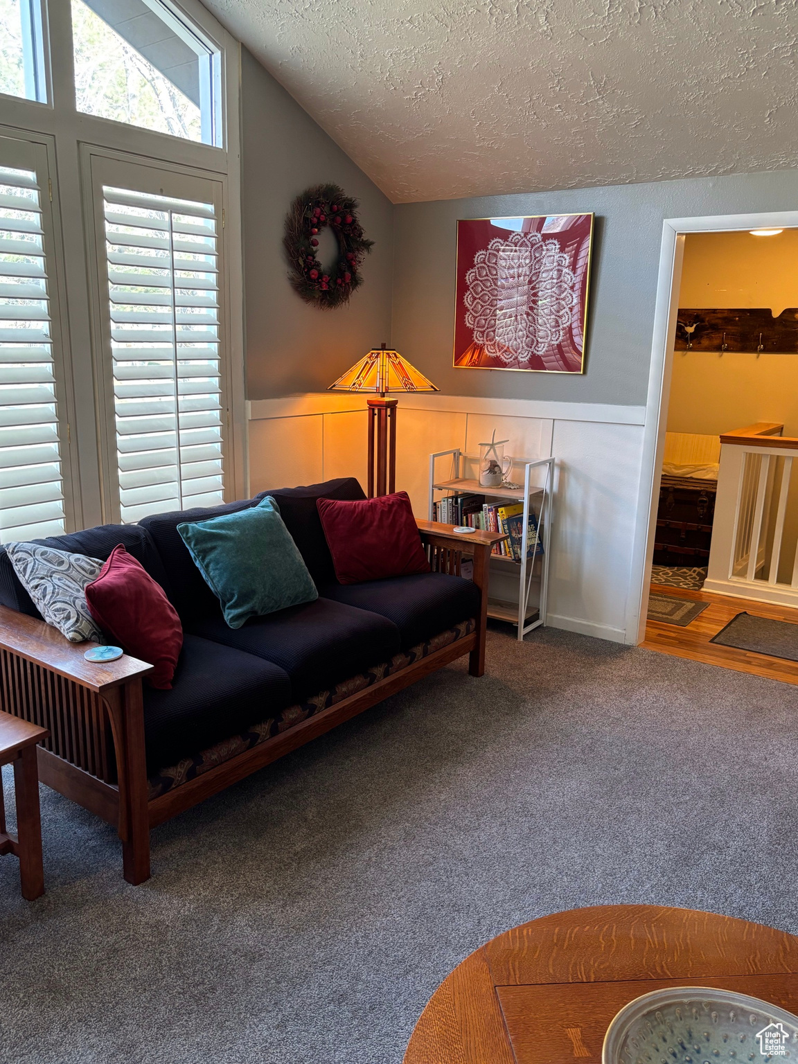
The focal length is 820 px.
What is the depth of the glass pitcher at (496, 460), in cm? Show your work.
Endpoints: (494, 433), (494, 487)
Actual size ≈ 29.0 cm
Apparent size = 487 − 433 = 54 px
Depth = focal length × actual size ÷ apparent size = 820 × 29.0 ÷ 54 = 440.4 cm
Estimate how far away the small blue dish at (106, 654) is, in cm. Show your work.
Endpoints: (83, 655), (124, 653)
Actual size ≈ 10.9 cm
Apparent size = √((124 − 83)² + (655 − 653)²) = 41 px
Depth = focal length × actual size ÷ apparent size = 820 × 10.9 ÷ 41 = 218.0 cm
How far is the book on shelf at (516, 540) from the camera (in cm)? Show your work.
Endpoints: (519, 514), (528, 558)
Actual size ≈ 23.3 cm
Apparent size = √((528 − 519)² + (558 − 514)²) = 45 px
Depth = focal length × actual size ÷ apparent size = 820 × 23.3 ÷ 45 = 424.6 cm
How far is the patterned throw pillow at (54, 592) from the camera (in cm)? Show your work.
Endpoints: (68, 551), (68, 639)
Actual size ≈ 26.6 cm
Apparent size = 639 − 551 = 88 px
Depth = focal length × actual size ÷ apparent size = 820 × 26.6 ÷ 88 = 247.9 cm
